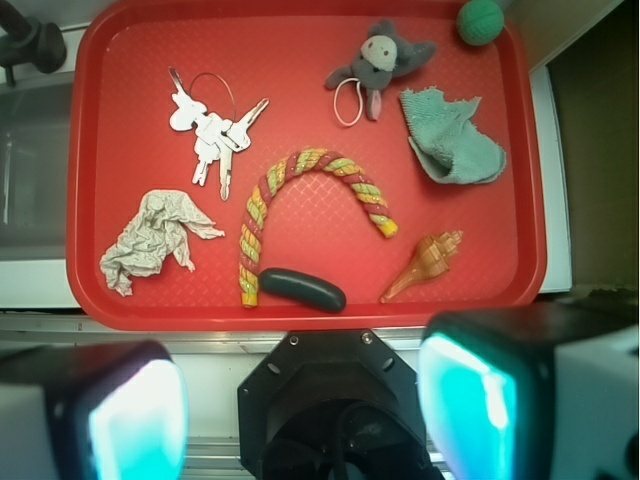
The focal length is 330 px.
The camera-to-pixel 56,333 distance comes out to 28.8 centimeters.
